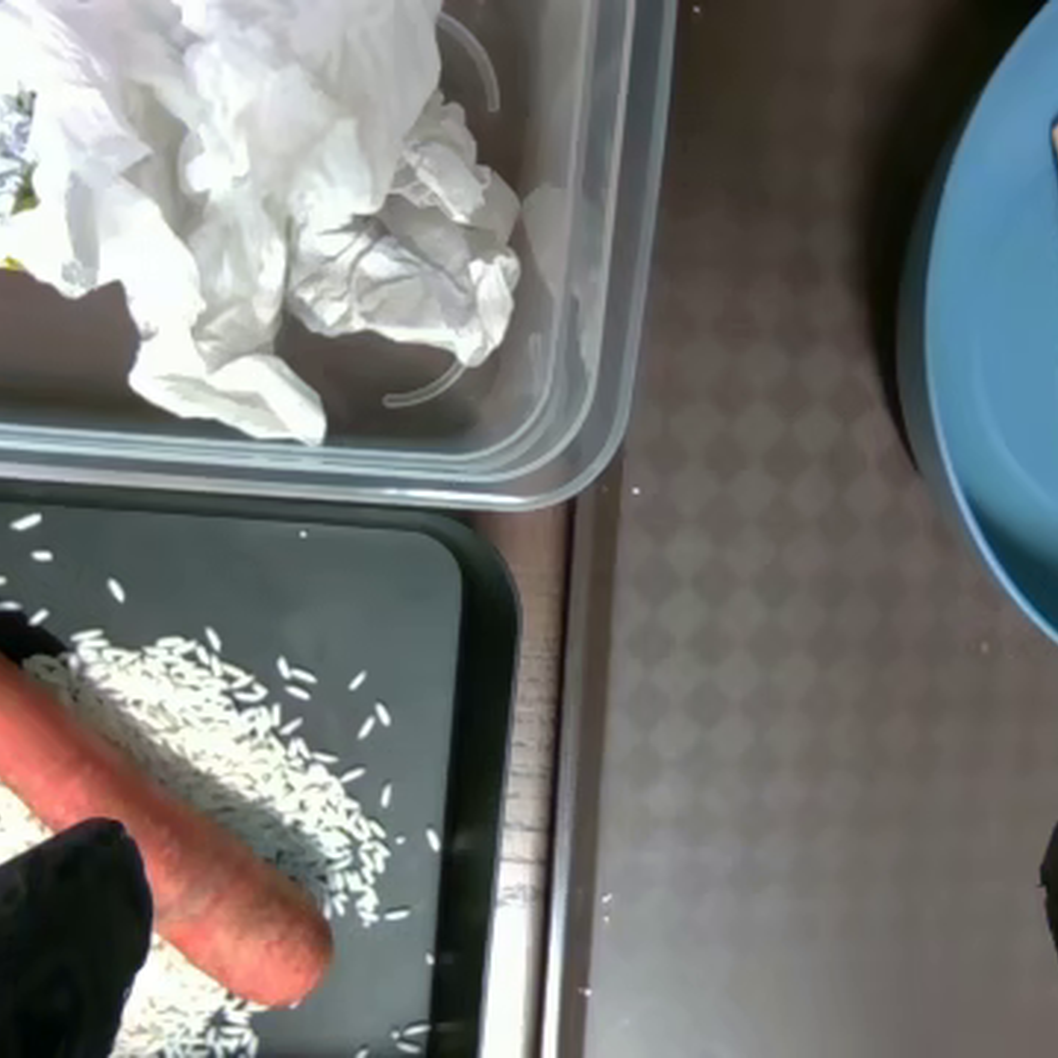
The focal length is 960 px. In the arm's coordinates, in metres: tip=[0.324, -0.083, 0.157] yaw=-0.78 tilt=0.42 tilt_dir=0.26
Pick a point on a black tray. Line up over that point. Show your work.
Black tray: pixel (357, 589)
Going straight down, the gripper lands at: (448, 598)
Error right in the picture ≈ -0.023 m
Error up in the picture ≈ 0.002 m
Picture right, in the arm's axes = (cos(yaw), sin(yaw)) = (cos(-0.78), sin(-0.78)) = (0.711, -0.703)
Picture up, in the arm's axes = (-sin(yaw), cos(yaw)) = (0.703, 0.711)
Move = error right × picture right + error up × picture up = -0.023 × (0.711, -0.703) + 0.002 × (0.703, 0.711) = (-0.015, 0.018) m
New position = tip + move = (0.324, -0.083) + (-0.015, 0.018) = (0.309, -0.065) m
Distance to move = √((-0.015)² + 0.018²) = 0.023 m
Lined up to begin with (within 0.02 m)? 0.023 ≥ 0.02, so no
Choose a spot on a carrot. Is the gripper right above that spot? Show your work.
Carrot: pixel (239, 915)
Going straight down, the gripper lands at: (448, 598)
Error right in the picture ≈ -0.052 m
Error up in the picture ≈ -0.071 m
Picture right, in the arm's axes = (cos(yaw), sin(yaw)) = (cos(-0.78), sin(-0.78)) = (0.711, -0.703)
Picture up, in the arm's axes = (-sin(yaw), cos(yaw)) = (0.703, 0.711)
Move = error right × picture right + error up × picture up = -0.052 × (0.711, -0.703) + (-0.071) × (0.703, 0.711) = (-0.087, -0.014) m
New position = tip + move = (0.324, -0.083) + (-0.087, -0.014) = (0.237, -0.097) m
Distance to move = √((-0.087)² + (-0.014)²) = 0.088 m
Lined up (within 0.02 m)? 0.088 ≥ 0.02, so no
